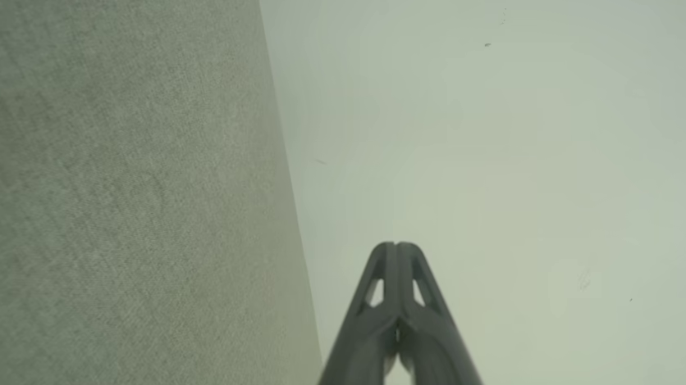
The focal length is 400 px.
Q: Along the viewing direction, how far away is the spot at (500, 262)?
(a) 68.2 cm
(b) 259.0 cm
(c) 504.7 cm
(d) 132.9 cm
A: a
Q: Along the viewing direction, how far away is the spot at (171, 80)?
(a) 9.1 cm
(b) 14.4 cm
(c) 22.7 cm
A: c
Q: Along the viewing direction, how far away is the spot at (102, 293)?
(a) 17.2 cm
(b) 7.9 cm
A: a
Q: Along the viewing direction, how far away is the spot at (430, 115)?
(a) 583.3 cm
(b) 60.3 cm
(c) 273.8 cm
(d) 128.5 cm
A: b
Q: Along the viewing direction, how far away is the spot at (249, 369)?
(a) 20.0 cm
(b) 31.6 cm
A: b
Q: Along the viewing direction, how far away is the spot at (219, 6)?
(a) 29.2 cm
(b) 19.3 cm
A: a
